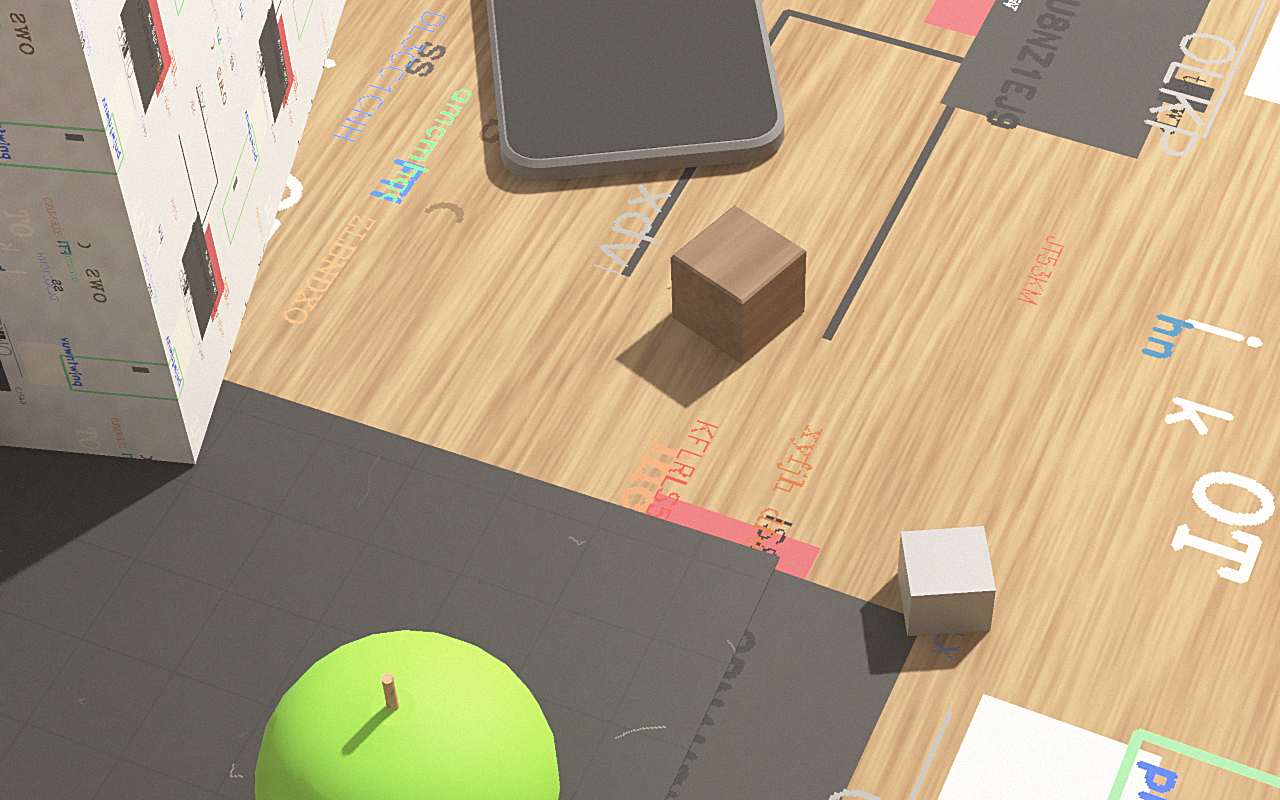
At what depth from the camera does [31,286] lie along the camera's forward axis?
1.861 ft

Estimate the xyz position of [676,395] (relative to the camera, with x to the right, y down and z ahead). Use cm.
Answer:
(0.9, -0.1, 62.2)

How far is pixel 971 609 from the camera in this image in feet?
1.860

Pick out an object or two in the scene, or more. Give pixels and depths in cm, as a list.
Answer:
- block (946, 581): 56.4 cm

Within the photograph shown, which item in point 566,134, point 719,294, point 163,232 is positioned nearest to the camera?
point 163,232

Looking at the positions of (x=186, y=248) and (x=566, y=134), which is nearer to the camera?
(x=186, y=248)

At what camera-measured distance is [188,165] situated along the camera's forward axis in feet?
1.914

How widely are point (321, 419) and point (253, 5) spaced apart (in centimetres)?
10.5

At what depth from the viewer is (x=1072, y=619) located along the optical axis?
57.5cm

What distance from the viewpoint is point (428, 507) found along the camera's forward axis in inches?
23.66

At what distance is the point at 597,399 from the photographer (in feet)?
2.040

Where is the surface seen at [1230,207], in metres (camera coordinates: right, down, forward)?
(0.155, -0.050, 0.657)

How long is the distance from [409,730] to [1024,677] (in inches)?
5.93

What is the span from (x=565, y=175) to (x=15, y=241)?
165 mm

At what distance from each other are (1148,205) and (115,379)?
0.270 meters

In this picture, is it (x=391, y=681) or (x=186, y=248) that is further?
(x=186, y=248)

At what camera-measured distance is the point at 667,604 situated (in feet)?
1.906

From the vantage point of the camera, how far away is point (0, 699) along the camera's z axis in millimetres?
570
